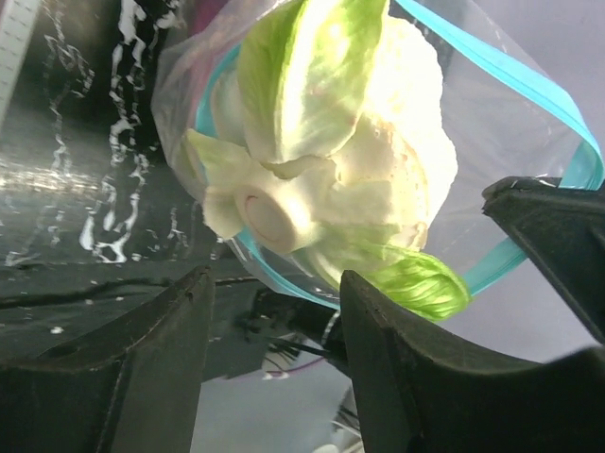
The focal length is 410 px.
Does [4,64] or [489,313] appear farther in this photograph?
[489,313]

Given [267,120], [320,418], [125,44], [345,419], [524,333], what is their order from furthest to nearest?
[345,419] → [320,418] → [524,333] → [125,44] → [267,120]

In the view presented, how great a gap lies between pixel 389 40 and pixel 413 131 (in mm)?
30

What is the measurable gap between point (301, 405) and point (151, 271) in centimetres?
41.8

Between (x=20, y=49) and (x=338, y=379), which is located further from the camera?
(x=338, y=379)

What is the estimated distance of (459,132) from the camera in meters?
0.719

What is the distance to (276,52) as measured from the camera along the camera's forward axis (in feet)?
0.411

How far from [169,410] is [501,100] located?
72.9cm

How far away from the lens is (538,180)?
0.162 m

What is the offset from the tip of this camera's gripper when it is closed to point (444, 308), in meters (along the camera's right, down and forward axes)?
(0.072, 0.016, 0.031)

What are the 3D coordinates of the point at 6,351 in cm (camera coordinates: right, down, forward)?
(-21.3, 9.0, 27.8)

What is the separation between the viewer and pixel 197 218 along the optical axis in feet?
1.223

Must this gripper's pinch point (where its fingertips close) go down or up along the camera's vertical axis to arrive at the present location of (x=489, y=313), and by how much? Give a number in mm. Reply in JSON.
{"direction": "down", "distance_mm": 126}

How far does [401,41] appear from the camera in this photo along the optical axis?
0.428 ft

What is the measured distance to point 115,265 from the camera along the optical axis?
325mm

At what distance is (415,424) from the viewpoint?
0.067 m

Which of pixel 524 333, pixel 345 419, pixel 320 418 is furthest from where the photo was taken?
pixel 345 419

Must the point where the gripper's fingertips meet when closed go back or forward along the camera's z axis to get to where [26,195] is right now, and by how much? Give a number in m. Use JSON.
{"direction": "forward", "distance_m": 0.107}

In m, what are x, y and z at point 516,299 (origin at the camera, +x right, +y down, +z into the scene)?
(0.341, 0.117, 0.666)

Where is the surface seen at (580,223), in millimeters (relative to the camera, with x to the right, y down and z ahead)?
(103, -1, 156)

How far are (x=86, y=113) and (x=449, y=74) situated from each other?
0.642 metres

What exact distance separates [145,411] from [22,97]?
0.798 feet

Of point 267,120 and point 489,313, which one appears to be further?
point 489,313

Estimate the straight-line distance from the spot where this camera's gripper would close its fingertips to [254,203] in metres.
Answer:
0.029

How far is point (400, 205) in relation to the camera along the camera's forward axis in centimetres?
13.8

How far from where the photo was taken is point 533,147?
0.651 meters

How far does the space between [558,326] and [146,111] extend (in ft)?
2.120
